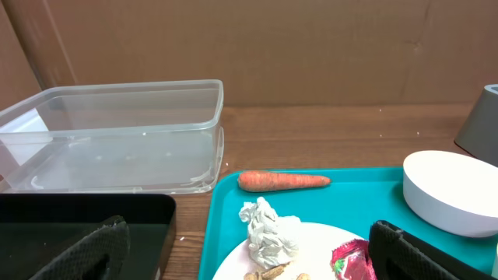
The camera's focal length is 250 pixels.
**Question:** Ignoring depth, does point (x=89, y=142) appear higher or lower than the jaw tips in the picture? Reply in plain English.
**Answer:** In the picture, point (x=89, y=142) appears higher than the jaw tips.

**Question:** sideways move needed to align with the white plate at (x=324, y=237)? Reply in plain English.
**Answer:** Measured left/right from the fingertips, the white plate at (x=324, y=237) sits 3.2 inches right.

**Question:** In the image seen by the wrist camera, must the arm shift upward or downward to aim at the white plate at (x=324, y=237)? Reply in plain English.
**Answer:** To line up on the white plate at (x=324, y=237), the camera view shows the gripper should go down.

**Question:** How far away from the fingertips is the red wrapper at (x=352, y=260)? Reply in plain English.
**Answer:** Measured at the fingertips, my distance to the red wrapper at (x=352, y=260) is 7.2 inches.

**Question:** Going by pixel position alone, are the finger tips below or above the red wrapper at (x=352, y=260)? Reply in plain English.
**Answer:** In the camera image, the finger tips are above the red wrapper at (x=352, y=260).

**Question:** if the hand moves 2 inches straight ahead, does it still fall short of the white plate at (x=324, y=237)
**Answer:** yes

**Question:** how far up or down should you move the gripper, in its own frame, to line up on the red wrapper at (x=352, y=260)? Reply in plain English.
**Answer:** The up/down move of the end effector in its own frame that lines it up with the red wrapper at (x=352, y=260) is 5.1 inches down.

